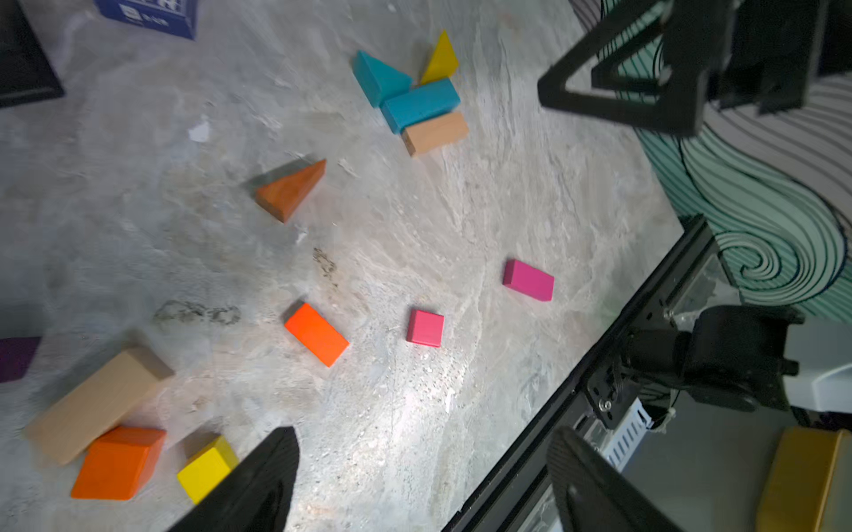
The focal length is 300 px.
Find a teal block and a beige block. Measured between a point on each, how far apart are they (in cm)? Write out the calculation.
Teal block: pixel (383, 82), depth ≈ 28.6 cm
Beige block: pixel (90, 411), depth ≈ 17.8 cm
Gap across the image ≈ 29.6 cm
Depth gap = 28.6 − 17.8 = 10.8 cm
Straight-line distance = √(gap across the image² + depth gap²) = √(29.6² + 10.8²) = 31.5 cm
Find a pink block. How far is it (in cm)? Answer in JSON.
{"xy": [525, 279], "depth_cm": 33.7}
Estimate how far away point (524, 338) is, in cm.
34.3
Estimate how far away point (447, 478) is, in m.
0.29
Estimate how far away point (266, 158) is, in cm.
26.2
